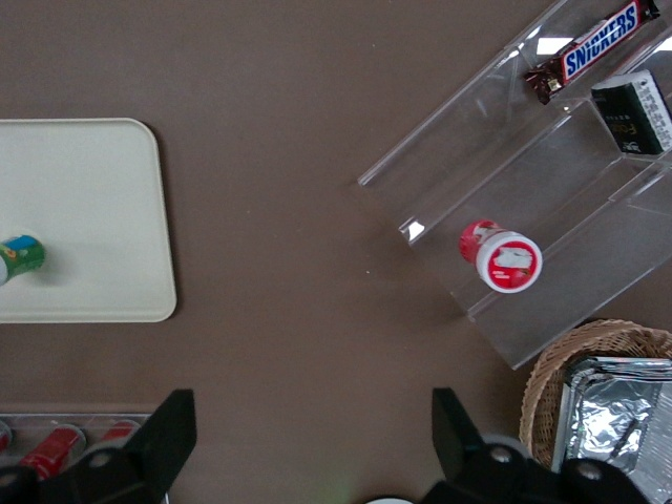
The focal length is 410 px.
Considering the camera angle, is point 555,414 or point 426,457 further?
point 426,457

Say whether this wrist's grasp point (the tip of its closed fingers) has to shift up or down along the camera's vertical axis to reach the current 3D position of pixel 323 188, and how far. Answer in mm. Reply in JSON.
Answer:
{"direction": "up", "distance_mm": 134}

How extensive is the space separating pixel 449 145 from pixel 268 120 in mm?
223

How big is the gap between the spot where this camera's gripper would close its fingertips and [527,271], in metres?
0.272

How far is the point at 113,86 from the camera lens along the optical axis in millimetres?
477

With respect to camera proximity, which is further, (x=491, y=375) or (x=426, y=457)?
(x=426, y=457)

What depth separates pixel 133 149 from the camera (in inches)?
19.47

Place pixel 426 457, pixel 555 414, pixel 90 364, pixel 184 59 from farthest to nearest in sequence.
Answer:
pixel 426 457 > pixel 90 364 > pixel 555 414 > pixel 184 59

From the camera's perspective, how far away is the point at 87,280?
1.772 ft

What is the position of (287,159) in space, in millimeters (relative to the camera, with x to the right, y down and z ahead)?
(-66, -116, 500)

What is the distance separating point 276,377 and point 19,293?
14.50 inches

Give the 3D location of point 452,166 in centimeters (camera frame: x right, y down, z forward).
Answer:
(13.8, -10.7, 50.2)

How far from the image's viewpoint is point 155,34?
462 millimetres

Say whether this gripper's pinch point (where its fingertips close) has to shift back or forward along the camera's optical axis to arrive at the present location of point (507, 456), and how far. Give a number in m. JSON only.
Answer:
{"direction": "back", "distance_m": 0.062}

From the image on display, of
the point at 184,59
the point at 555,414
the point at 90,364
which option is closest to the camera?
the point at 184,59

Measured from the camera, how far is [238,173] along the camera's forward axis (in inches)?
19.87

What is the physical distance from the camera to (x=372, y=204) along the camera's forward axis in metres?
0.515

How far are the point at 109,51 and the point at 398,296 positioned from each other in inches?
18.19

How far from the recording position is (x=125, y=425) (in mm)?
589

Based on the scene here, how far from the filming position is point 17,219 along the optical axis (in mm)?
518

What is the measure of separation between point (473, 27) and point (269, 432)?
0.606 meters

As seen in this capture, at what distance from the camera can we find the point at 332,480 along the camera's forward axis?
629 mm

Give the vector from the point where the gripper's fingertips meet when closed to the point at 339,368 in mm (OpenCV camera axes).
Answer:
(8, 111, 422)

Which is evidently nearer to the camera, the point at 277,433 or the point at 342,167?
the point at 342,167

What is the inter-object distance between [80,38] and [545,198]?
59.0cm

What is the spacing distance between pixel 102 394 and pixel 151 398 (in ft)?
0.237

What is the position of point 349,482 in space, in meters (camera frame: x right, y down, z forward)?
(0.013, 0.360, 0.630)
